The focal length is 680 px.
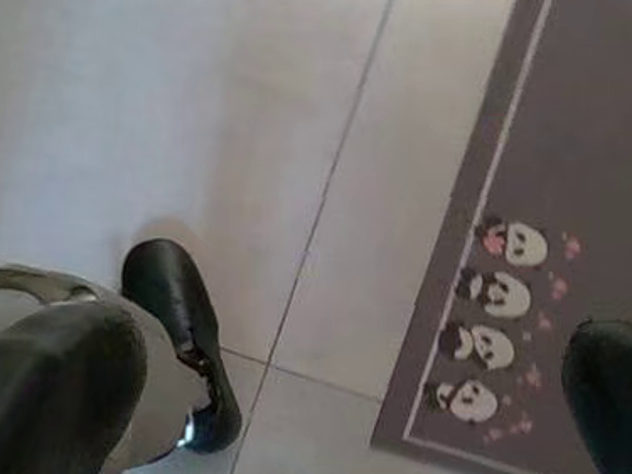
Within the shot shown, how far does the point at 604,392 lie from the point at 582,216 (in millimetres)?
553

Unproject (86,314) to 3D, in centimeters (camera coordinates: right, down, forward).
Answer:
(-3.2, 1.1, 9.5)

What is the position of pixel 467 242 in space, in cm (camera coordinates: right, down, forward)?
(13.4, 0.5, 60.3)

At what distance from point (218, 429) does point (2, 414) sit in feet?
1.743

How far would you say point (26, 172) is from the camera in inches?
23.31

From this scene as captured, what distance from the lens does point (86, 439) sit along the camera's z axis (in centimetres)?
8.5

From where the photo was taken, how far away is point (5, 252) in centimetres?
59.1

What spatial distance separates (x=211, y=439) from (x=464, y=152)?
331 mm

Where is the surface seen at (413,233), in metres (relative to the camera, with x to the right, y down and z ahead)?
(0.087, -0.003, 0.605)

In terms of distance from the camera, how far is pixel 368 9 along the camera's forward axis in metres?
0.596

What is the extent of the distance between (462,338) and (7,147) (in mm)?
428

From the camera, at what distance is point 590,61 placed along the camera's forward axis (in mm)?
602

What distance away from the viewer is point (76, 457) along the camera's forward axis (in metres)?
0.082

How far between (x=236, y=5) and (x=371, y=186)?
192 millimetres

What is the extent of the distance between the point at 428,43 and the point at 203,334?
31.6cm

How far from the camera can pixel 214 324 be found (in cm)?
59.4

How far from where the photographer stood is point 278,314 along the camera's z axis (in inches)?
23.91

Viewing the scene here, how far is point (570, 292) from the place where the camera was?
23.86 inches
